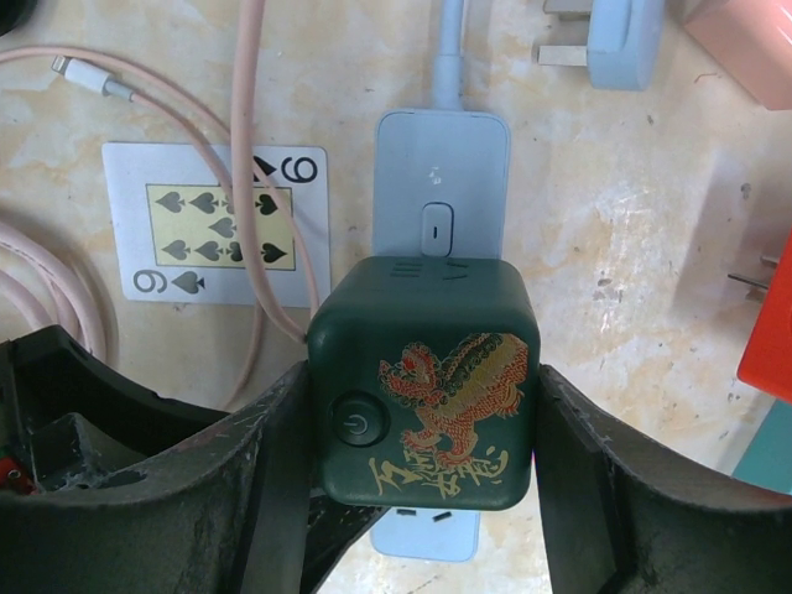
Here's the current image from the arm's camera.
Q1. Pushed sideways the long way to the frame's border, which border does the pink adapter hit, right or left?
A1. left

Q2. Cutting the photo along a vertical line between the pink adapter and the light-blue power strip, which half, right or left, would the light-blue power strip end up in?
A2. left

